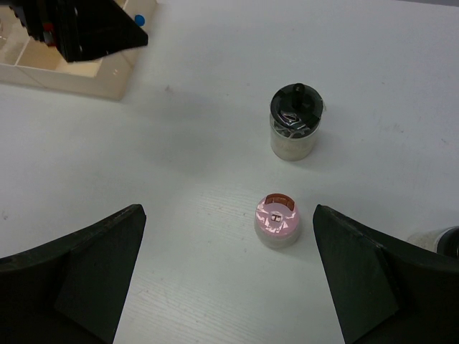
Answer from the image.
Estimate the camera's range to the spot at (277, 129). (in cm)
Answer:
34
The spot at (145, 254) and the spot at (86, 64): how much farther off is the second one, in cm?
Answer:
12
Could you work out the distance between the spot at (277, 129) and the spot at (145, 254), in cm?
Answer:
26
